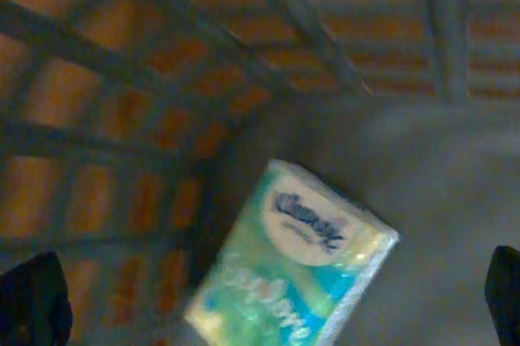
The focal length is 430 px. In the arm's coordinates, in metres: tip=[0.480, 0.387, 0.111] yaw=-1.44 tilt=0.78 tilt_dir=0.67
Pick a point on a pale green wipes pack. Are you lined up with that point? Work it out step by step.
Pale green wipes pack: pixel (308, 244)
Spot straight below the gripper: (350, 251)
Offset right in the picture ≈ -0.014 m
Offset up in the picture ≈ 0.001 m
Picture right, in the arm's axes = (cos(yaw), sin(yaw)) = (cos(-1.44), sin(-1.44)) = (0.130, -0.991)
Picture up, in the arm's axes = (-sin(yaw), cos(yaw)) = (0.991, 0.130)
Move = offset right × picture right + offset up × picture up = -0.014 × (0.130, -0.991) + 0.001 × (0.991, 0.130) = (-0.001, 0.014) m
Target = tip + move = (0.480, 0.387) + (-0.001, 0.014) = (0.479, 0.401) m
Distance to move = √((-0.001)² + 0.014²) = 0.014 m
Lined up (within 0.02 m)? 0.014 < 0.02, so yes
